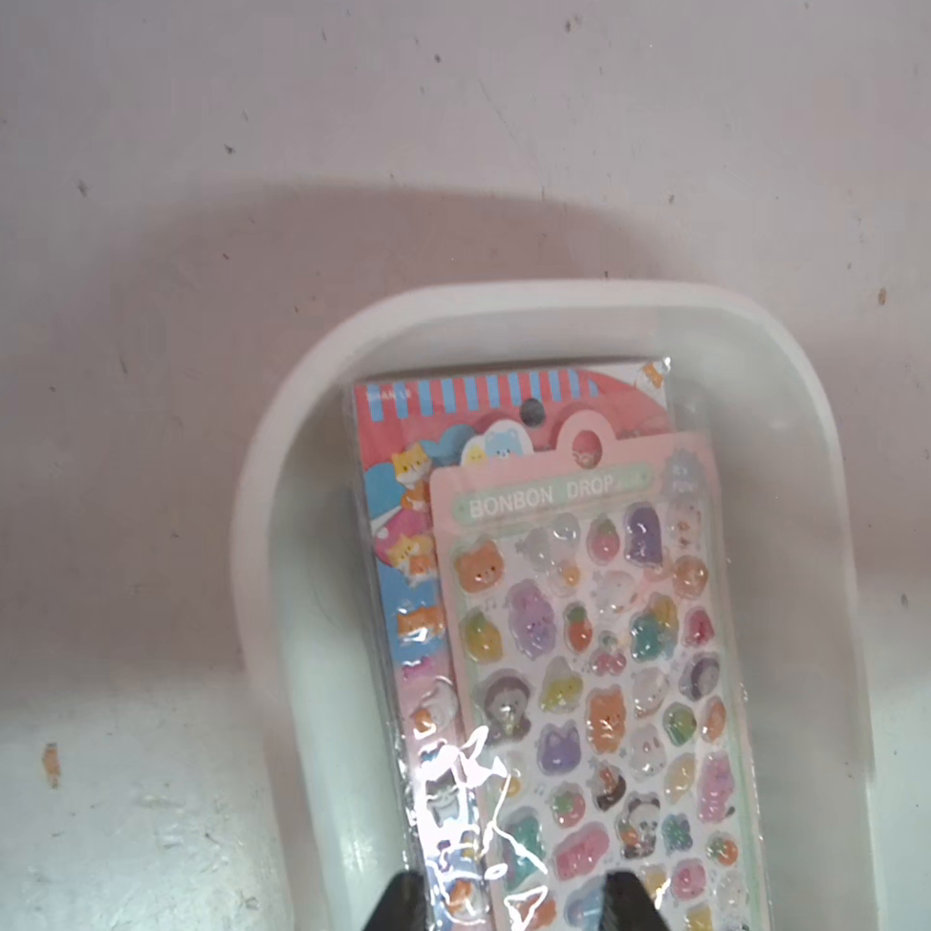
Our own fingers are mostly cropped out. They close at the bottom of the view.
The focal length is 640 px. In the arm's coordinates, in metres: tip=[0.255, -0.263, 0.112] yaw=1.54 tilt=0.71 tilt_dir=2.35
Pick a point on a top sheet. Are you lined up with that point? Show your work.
Top sheet: pixel (592, 682)
Spot straight below the gripper: (332, 754)
Offset right in the picture: about 0.064 m
Offset up in the picture: about 0.017 m
Picture right, in the arm's axes = (cos(yaw), sin(yaw)) = (cos(1.54), sin(1.54)) = (0.031, 1.000)
Picture up, in the arm's axes = (-sin(yaw), cos(yaw)) = (-1.000, 0.031)
Move = offset right * picture right + offset up * picture up = 0.064 * (0.031, 1.000) + 0.017 * (-1.000, 0.031) = (-0.015, 0.065) m
Goal = tip + move = (0.255, -0.263) + (-0.015, 0.065) = (0.240, -0.198) m
Distance to move = sqrt((-0.015)^2 + 0.065^2) = 0.067 m
Lined up (within 0.02 m)? 0.067 >= 0.02, so no
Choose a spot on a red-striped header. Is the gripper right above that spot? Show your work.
Red-striped header: pixel (485, 399)
Spot straight below the gripper: (332, 754)
Offset right in the picture: about 0.026 m
Offset up in the picture: about 0.087 m
Picture right, in the arm's axes = (cos(yaw), sin(yaw)) = (cos(1.54), sin(1.54)) = (0.031, 1.000)
Picture up, in the arm's axes = (-sin(yaw), cos(yaw)) = (-1.000, 0.031)
Move = offset right * picture right + offset up * picture up = 0.026 * (0.031, 1.000) + 0.087 * (-1.000, 0.031) = (-0.086, 0.029) m
Goal = tip + move = (0.255, -0.263) + (-0.086, 0.029) = (0.169, -0.234) m
Distance to move = sqrt((-0.086)^2 + 0.029^2) = 0.091 m
Lined up (within 0.02 m)? 0.091 >= 0.02, so no
